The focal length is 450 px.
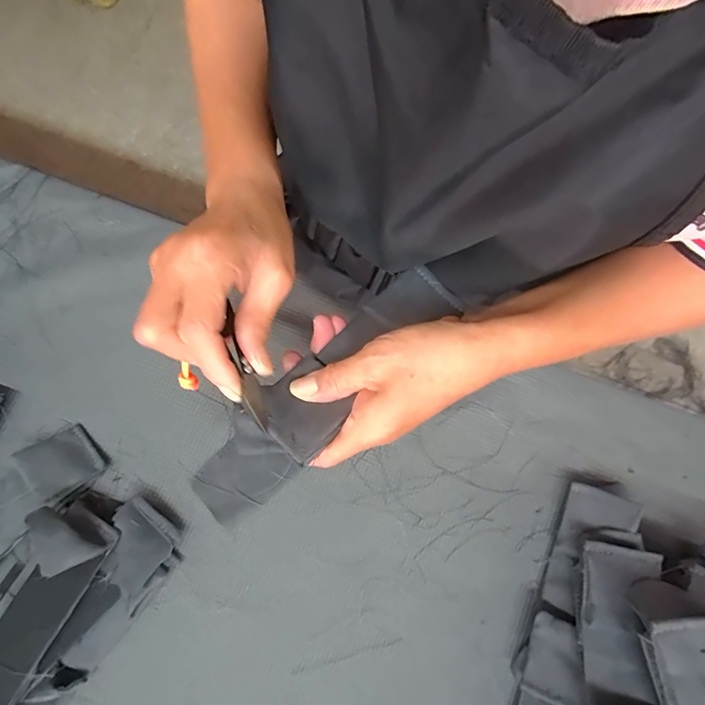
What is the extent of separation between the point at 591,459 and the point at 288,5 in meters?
0.36

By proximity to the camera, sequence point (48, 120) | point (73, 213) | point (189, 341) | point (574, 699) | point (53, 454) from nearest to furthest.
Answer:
1. point (189, 341)
2. point (574, 699)
3. point (53, 454)
4. point (73, 213)
5. point (48, 120)

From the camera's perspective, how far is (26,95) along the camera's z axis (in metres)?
1.29

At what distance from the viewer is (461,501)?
13.73 inches

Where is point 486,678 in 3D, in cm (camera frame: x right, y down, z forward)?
(9.7, 23.9, 31.6)

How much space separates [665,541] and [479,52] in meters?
0.38

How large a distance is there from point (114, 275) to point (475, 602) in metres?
0.39

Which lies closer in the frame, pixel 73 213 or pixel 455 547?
pixel 455 547

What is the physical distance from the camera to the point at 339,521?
335 mm

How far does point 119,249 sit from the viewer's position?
374 mm

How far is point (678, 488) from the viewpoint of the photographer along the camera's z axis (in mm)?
372

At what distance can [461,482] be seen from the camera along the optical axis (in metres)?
0.35

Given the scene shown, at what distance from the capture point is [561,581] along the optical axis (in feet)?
1.07

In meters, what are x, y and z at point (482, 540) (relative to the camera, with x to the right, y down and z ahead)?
(0.098, 0.145, 0.340)

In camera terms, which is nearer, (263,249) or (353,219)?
(263,249)

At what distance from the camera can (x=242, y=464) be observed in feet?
0.80

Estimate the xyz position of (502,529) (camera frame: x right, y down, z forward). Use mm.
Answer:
(114, 138, 345)

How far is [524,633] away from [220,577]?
0.23 m

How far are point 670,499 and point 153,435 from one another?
0.41m

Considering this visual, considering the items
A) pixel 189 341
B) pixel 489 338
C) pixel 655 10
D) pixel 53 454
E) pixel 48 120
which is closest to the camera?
pixel 655 10

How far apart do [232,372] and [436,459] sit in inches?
7.93

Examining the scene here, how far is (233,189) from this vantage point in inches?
10.02
